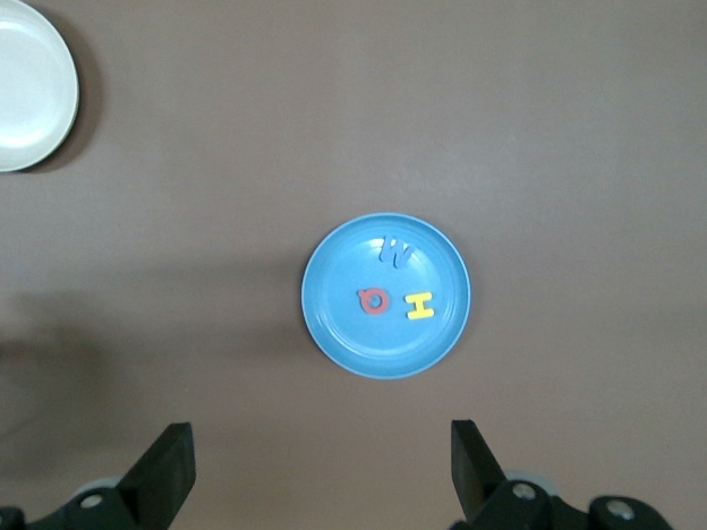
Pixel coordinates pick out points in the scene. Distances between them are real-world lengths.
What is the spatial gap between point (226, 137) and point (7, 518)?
0.485m

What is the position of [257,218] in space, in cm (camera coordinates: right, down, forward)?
(-11.7, -5.7, 53.4)

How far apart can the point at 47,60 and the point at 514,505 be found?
65.3 cm

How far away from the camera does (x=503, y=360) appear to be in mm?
541

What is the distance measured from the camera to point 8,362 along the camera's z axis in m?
0.563

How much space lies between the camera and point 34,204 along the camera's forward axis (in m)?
0.542

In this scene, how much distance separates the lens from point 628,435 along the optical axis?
546 mm

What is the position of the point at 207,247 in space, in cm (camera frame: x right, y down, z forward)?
(-18.0, -2.2, 54.0)

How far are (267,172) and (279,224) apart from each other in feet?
0.210

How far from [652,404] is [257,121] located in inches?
23.54

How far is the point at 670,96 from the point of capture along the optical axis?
50.5cm

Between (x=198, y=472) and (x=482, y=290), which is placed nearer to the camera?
(x=482, y=290)

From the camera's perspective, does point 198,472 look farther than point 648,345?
Yes

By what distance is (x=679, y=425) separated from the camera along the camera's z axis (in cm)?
54.3

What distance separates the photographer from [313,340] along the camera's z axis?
0.547 meters

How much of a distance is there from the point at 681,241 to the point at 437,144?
315 mm

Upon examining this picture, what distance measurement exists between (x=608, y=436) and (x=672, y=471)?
0.305ft

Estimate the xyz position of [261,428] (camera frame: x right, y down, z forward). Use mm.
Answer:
(-119, 211, 561)

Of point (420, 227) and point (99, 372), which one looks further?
point (99, 372)

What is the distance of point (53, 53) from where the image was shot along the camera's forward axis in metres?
0.515

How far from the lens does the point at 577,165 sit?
0.516m
